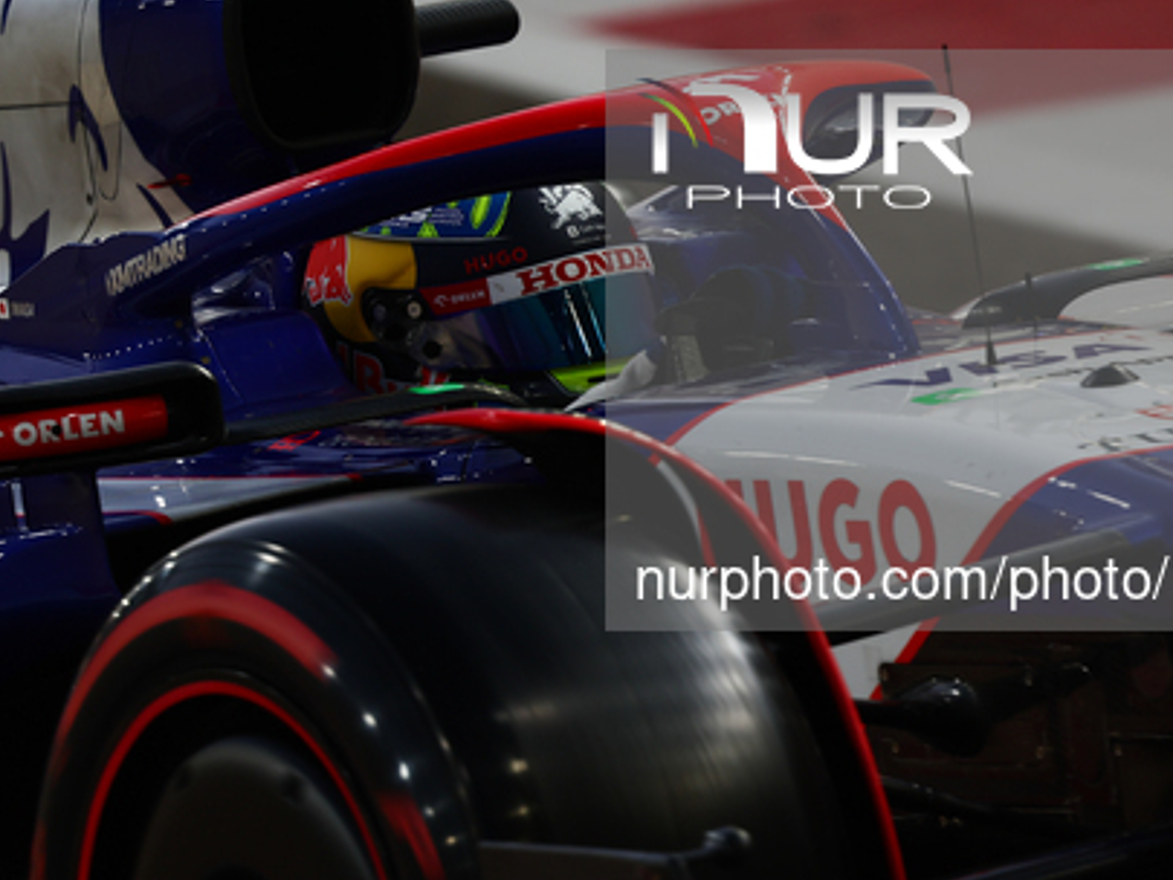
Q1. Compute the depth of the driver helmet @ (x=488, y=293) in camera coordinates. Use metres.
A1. 2.58 m

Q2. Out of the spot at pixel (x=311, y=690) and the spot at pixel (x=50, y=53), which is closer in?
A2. The spot at pixel (x=311, y=690)

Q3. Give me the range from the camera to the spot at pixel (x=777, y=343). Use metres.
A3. 2.38 m

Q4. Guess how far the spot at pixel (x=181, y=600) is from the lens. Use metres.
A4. 1.90 m

